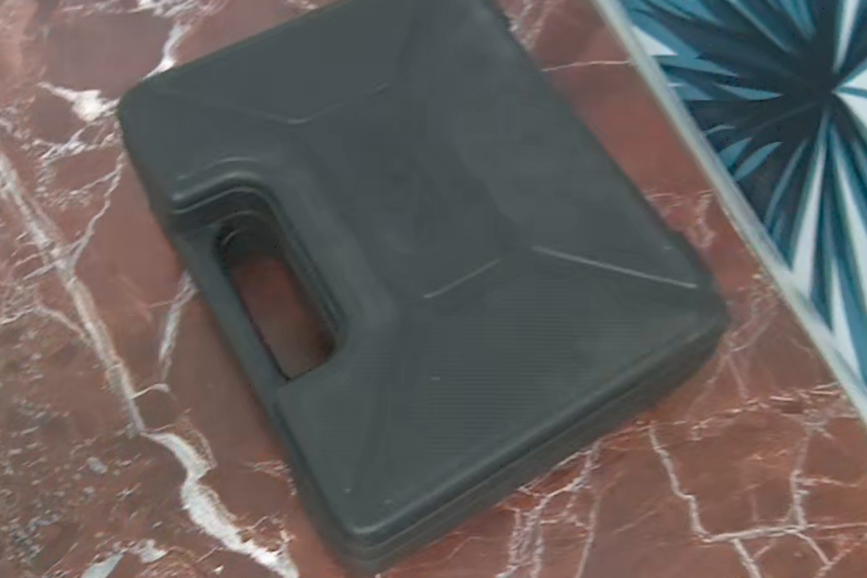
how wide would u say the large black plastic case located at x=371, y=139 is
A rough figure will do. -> 183 mm
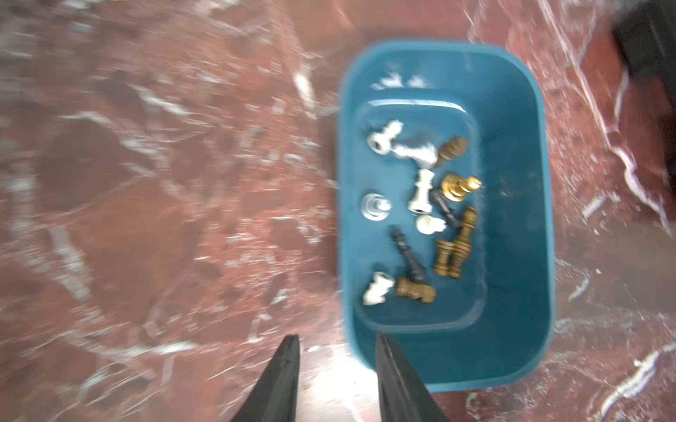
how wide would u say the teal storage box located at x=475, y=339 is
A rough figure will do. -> 167 mm
